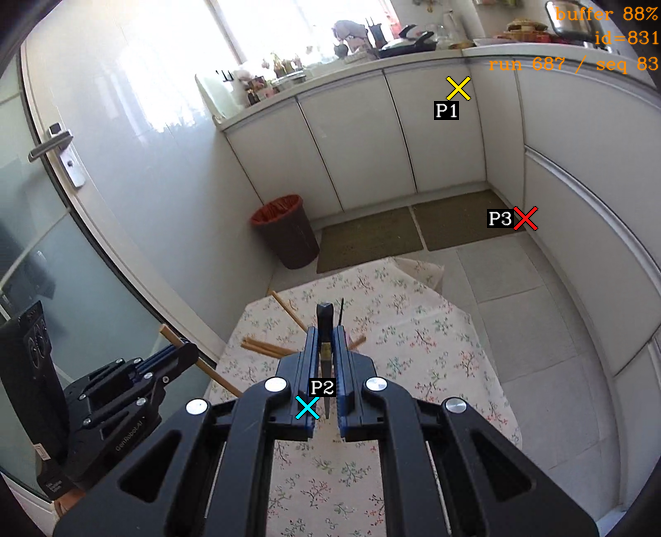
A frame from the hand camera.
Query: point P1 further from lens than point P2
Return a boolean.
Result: true
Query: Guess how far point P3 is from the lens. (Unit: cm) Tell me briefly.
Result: Somewhere near 78.7 centimeters.
